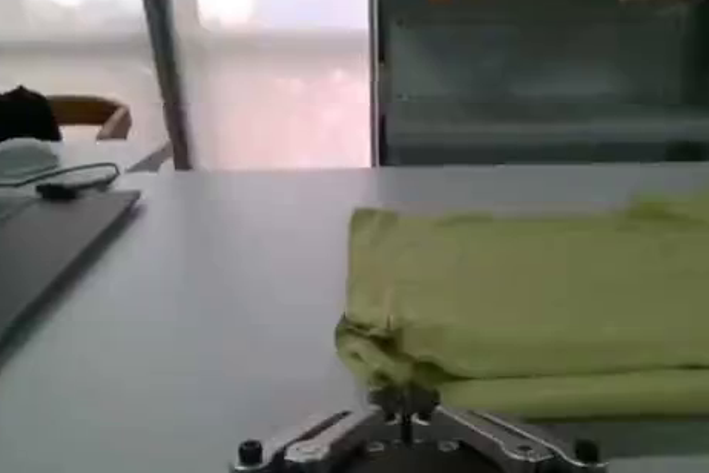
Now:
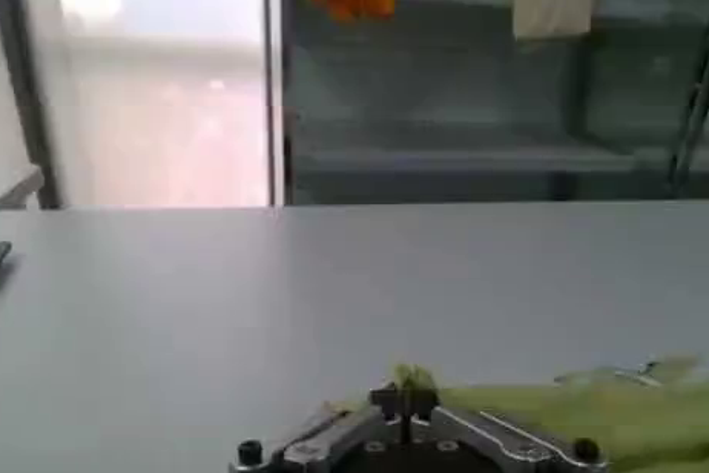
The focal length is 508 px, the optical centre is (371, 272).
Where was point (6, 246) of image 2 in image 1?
[137, 194]
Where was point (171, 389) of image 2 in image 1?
[240, 291]
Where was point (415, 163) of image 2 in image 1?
[510, 136]
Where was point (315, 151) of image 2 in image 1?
[412, 125]
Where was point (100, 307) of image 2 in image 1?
[199, 237]
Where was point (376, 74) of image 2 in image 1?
[478, 50]
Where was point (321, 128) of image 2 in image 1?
[421, 105]
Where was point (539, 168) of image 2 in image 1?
[647, 138]
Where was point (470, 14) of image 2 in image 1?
out of view
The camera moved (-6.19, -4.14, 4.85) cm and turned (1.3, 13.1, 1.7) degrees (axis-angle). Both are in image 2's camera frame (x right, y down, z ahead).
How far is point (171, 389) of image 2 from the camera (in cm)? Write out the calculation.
In image 1: (240, 291)
Lens distortion: small
Without the rotation = (240, 291) rotated by (-1.3, -13.1, -1.7) degrees = (107, 311)
Shift in y = 311 - 389 = -78 px
Pixels from centre = 311 - 272 = 39 px
Depth = (focal length · move down - pixels from centre · move ahead) / shift = (508 · (-4.14) - 39 · 4.85) / (-78) = (-2103.12 - 189.15) / (-78) = -2292.27 / (-78) = 29.4 cm
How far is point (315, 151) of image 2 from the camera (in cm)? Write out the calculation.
In image 1: (412, 125)
Lens distortion: small
Without the rotation = (412, 125) rotated by (-1.3, -13.1, -1.7) degrees = (291, 137)
Shift in x = 291 - 315 = -24 px
Pixels from centre = 291 - 371 = -80 px
Depth = (focal length · move right - pixels from centre · move ahead) / shift = (508 · (-6.19) - (-80) · 4.85) / (-24) = (-3144.52 - (-388)) / (-24) = -2756.52 / (-24) = 114.9 cm
